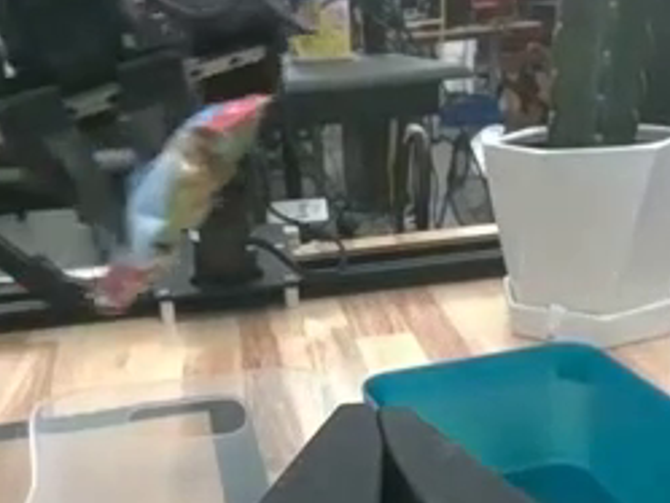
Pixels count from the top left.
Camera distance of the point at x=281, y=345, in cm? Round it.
Around 67 cm
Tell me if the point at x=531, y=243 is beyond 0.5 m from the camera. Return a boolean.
True
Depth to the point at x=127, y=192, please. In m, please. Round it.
Around 0.37 m
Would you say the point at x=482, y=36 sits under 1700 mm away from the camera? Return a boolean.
False
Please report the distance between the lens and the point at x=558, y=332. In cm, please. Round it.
Around 63 cm
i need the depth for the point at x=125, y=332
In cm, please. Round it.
Around 73 cm
